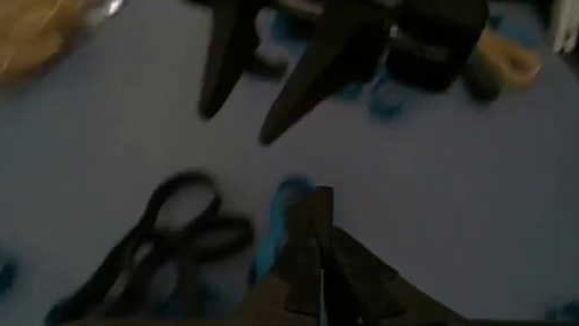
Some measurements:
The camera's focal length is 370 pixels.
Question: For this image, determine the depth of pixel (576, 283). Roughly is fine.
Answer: 25 cm

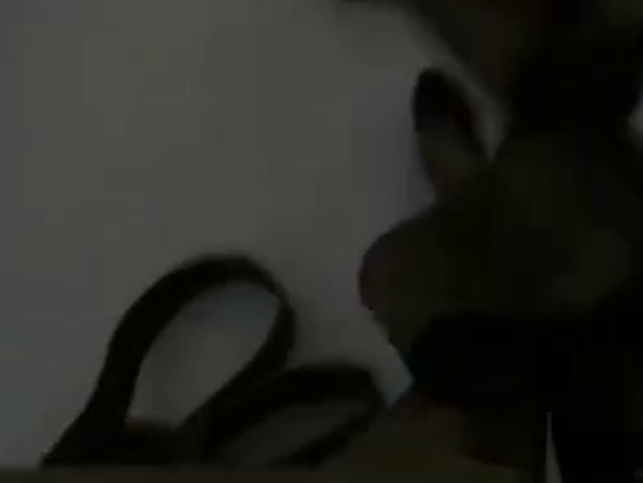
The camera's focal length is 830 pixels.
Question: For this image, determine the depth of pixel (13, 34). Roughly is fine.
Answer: 40 cm

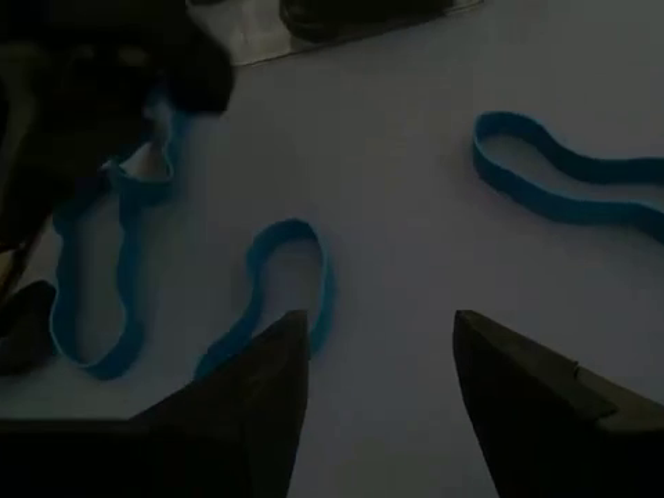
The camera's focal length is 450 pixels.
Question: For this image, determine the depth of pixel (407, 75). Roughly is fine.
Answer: 31 cm

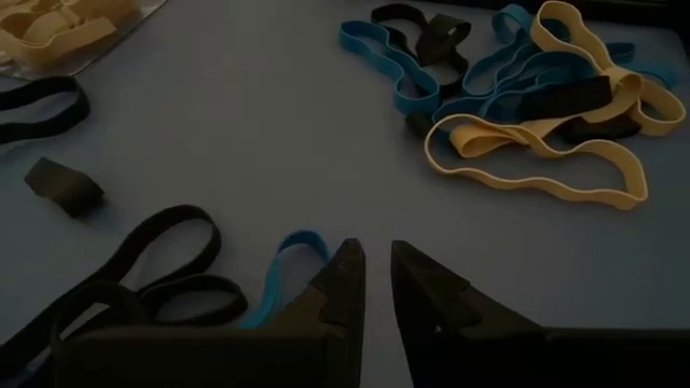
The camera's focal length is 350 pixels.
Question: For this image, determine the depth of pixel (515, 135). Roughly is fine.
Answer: 25 cm

